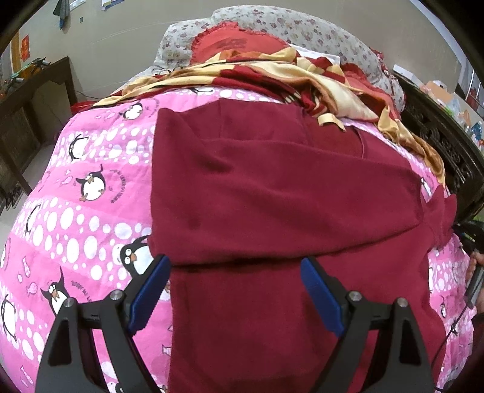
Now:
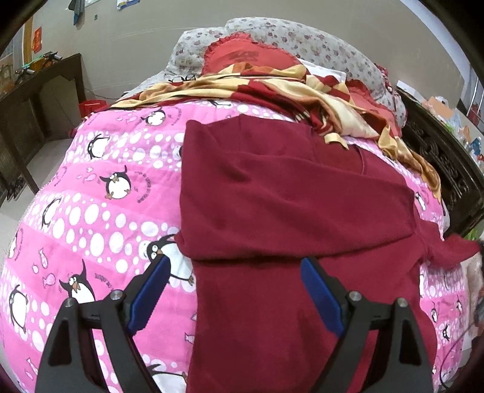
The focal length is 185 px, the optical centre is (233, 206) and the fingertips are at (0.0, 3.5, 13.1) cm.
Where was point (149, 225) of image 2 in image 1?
[123, 227]
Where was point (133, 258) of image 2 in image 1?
[107, 263]
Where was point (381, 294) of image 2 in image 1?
[388, 291]
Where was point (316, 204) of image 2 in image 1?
[312, 194]
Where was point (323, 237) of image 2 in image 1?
[321, 232]
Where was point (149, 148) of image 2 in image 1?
[125, 144]
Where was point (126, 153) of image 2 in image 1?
[102, 151]
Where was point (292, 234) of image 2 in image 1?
[284, 231]
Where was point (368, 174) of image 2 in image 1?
[370, 158]
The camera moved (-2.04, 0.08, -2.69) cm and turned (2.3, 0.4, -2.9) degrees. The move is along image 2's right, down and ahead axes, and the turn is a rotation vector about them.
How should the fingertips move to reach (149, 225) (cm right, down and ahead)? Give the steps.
In image 1: (123, 227)
Lens distortion: too large to triangulate
Depth ≈ 18.0 cm
Right of the camera ≈ -8.8 cm
Down from the camera ≈ 2.0 cm
Offset = (right, down, depth) - fingertips = (-8.8, 2.0, 18.0) - (0.0, 3.5, 13.1) = (-8.8, -1.5, 4.9) cm
Is that point where the fingertips would close? no
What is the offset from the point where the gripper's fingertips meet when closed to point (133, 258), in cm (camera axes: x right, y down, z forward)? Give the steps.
In image 1: (107, 263)
Lens distortion: too large to triangulate
Depth ≈ 15.9 cm
Right of the camera ≈ -9.9 cm
Down from the camera ≈ 5.1 cm
Offset = (right, down, depth) - fingertips = (-9.9, 5.1, 15.9) - (0.0, 3.5, 13.1) = (-9.9, 1.6, 2.8) cm
Is that point where the fingertips would close? no
